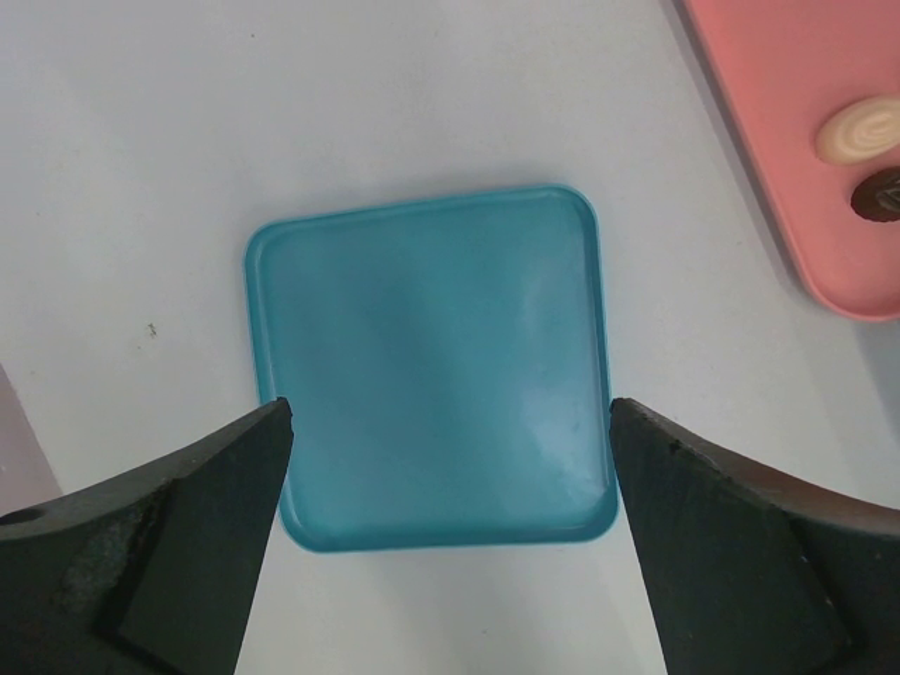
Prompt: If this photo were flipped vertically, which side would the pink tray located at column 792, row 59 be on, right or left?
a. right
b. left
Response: a

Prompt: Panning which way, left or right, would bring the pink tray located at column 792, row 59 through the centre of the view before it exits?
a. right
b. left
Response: a

